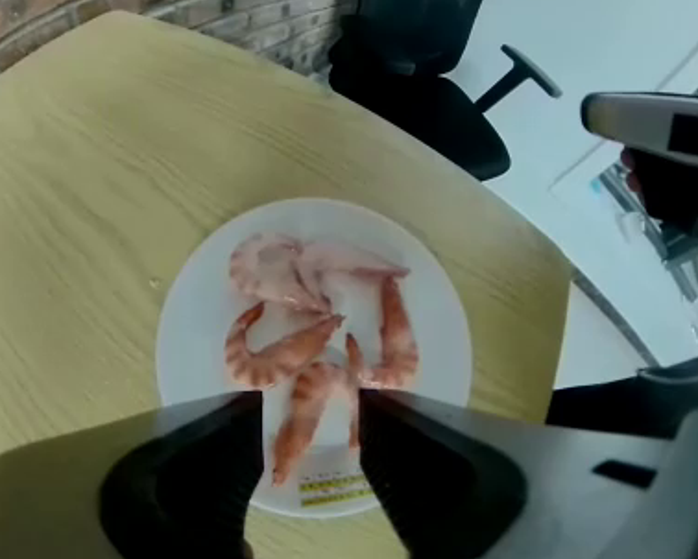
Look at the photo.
1. How far is the plate at x=445, y=333 beyond the spot at pixel x=226, y=386 as seen from the camera in centimetres? Answer in a sentence.
The extra depth of the plate at x=445, y=333 over the spot at pixel x=226, y=386 is 3.4cm.
2. Which is nearer to the camera, would you say: the spot at pixel x=469, y=190 or the shrimp at x=296, y=428? Answer in a sentence.
The nearer to the camera, of the spot at pixel x=469, y=190 and the shrimp at x=296, y=428, is the shrimp at x=296, y=428.
3. What is the distance between the camera and the spot at pixel x=368, y=333 in centimetres? Answer in a sentence.
The z-distance from the camera to the spot at pixel x=368, y=333 is 14.1cm.
